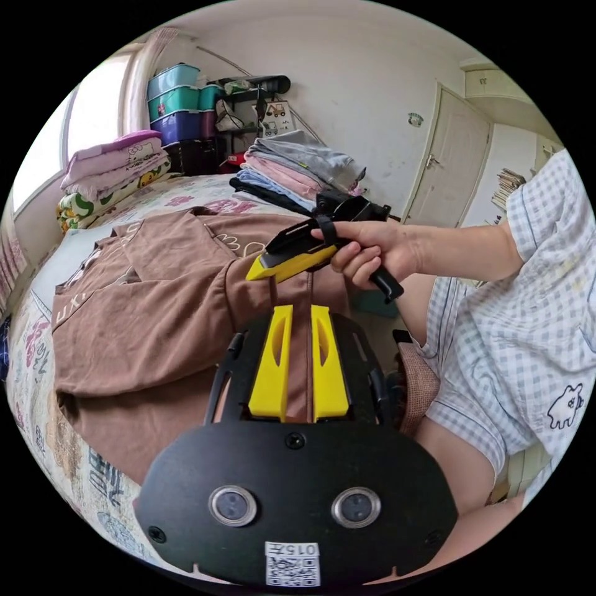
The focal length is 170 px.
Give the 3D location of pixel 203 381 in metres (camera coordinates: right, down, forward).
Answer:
(-0.161, 0.130, 0.251)

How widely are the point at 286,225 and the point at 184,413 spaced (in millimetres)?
627

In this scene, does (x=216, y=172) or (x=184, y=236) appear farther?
(x=216, y=172)

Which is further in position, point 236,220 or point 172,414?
point 236,220

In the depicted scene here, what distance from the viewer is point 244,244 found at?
0.497 meters

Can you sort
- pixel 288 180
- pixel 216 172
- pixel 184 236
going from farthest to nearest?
pixel 216 172 > pixel 288 180 > pixel 184 236

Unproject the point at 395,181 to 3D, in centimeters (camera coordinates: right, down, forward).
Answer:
(166.6, -211.6, 229.8)

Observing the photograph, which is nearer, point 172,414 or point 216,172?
point 172,414

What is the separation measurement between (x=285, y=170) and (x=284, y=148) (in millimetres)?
125

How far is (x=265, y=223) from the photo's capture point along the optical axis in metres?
0.595

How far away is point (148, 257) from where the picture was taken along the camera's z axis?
0.397m

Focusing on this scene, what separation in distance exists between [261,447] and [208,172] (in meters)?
3.017

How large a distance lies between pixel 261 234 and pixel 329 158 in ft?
2.174

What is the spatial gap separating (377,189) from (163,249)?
10.849ft

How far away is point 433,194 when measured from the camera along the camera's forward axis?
2.149m

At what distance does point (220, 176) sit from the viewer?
1305mm

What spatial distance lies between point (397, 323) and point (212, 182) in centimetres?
193.2

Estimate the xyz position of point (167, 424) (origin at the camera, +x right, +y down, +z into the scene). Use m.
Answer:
(-0.212, 0.193, 0.188)

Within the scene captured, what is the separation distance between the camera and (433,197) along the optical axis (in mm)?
2194

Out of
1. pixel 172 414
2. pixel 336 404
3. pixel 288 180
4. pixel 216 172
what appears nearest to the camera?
pixel 336 404

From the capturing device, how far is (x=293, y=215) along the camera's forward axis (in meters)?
0.733

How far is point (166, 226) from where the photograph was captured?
20.74 inches

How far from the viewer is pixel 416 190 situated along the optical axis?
224.4 centimetres
